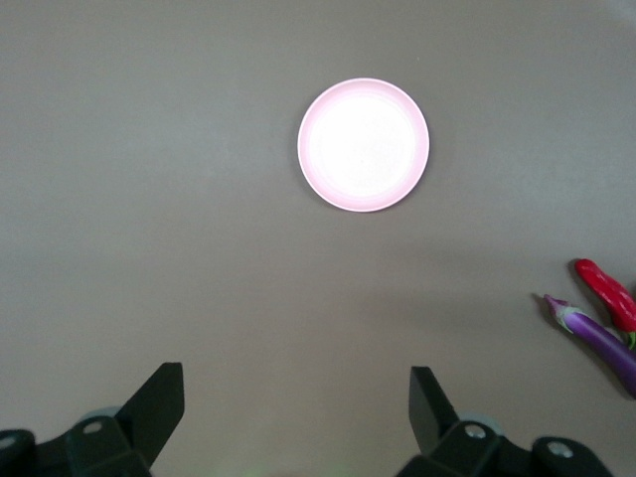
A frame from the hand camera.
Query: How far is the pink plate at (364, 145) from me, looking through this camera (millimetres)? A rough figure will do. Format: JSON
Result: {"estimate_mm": 600}
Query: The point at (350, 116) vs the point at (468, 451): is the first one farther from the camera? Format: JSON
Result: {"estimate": true}
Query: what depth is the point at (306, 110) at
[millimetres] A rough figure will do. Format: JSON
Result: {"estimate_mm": 604}
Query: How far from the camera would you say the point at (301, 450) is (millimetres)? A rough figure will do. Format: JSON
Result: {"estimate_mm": 673}
